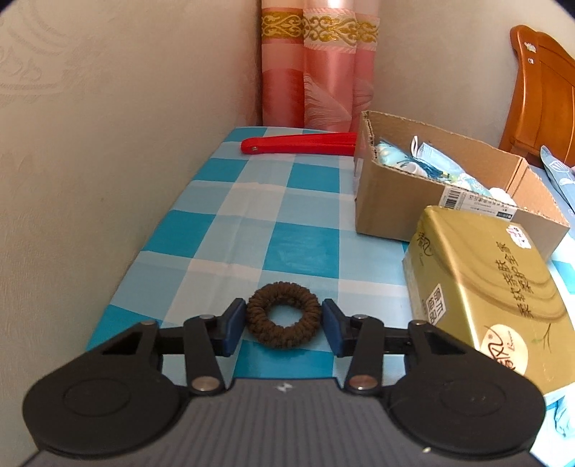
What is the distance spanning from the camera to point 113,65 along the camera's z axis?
12.6cm

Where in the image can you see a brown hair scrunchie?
[283, 320]

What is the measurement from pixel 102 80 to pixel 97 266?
0.421ft

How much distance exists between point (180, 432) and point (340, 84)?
48.6 centimetres

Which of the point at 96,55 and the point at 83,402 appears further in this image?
the point at 96,55

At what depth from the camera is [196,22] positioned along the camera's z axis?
0.206 meters

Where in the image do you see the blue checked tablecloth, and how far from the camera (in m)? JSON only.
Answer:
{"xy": [251, 200], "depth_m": 0.255}

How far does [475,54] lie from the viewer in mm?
662

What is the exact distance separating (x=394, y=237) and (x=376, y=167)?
0.219ft

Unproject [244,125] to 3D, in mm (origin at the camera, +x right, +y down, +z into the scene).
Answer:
(-72, -211, 453)

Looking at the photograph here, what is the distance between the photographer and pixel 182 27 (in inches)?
7.39

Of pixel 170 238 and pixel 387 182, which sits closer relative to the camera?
pixel 387 182

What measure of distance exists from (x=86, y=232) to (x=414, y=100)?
1.135 metres

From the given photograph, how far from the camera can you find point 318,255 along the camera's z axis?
0.204 m

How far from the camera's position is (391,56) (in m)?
0.779

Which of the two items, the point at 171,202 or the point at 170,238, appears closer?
the point at 170,238

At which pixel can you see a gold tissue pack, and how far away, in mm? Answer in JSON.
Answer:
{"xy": [484, 283], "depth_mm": 106}

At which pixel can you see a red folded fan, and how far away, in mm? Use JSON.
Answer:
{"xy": [298, 144], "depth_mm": 330}

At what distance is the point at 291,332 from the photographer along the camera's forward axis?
142 millimetres

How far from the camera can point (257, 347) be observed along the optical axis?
0.150 metres

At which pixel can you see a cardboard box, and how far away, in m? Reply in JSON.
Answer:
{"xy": [442, 187], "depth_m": 0.166}

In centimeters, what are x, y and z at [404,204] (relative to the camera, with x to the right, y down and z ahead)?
(8.9, -2.7, 18.4)
